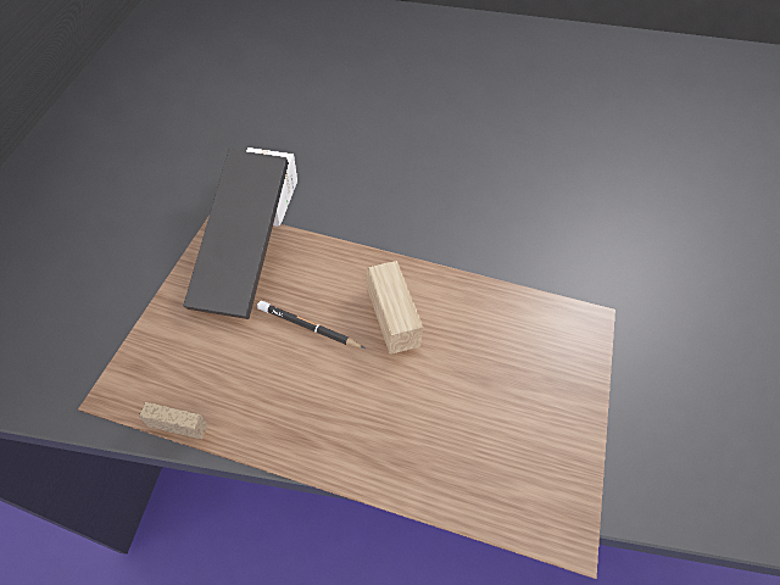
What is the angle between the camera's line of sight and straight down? 35 deg
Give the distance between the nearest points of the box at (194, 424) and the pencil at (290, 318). 12.8 cm
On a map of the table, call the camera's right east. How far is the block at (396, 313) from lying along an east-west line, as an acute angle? 73 deg
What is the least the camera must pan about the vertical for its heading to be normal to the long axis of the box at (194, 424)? 12 deg
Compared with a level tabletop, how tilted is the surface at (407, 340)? 90 deg
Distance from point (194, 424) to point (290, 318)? 14.2 cm
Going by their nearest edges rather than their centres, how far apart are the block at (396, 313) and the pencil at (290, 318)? 2.2 cm
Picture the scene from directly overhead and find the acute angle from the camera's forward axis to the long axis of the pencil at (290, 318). 69 deg
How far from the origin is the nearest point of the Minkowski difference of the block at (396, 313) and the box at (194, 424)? 18.5 cm
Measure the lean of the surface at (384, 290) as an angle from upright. 89 deg
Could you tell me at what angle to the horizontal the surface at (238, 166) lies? 18 deg
